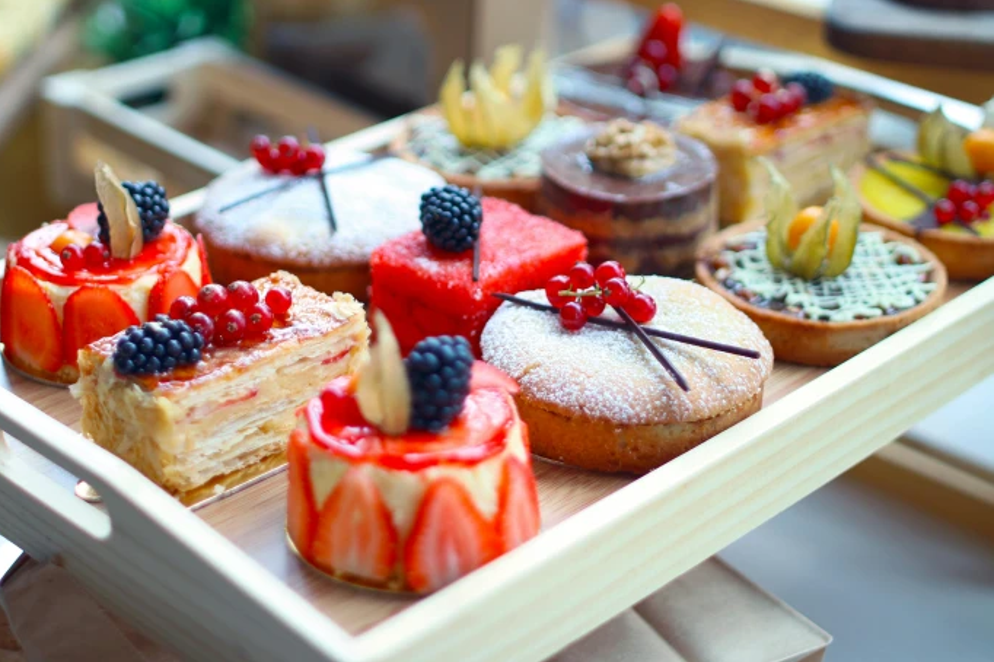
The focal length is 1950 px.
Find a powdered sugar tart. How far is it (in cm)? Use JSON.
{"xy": [625, 381], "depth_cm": 56.8}
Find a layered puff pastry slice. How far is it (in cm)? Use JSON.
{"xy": [220, 395], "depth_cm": 55.2}
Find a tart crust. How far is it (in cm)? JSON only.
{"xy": [814, 330], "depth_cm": 62.4}
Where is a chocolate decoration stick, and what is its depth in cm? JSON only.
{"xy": [646, 328], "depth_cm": 58.6}
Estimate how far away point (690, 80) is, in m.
0.823
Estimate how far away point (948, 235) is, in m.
0.679
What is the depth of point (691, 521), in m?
0.535
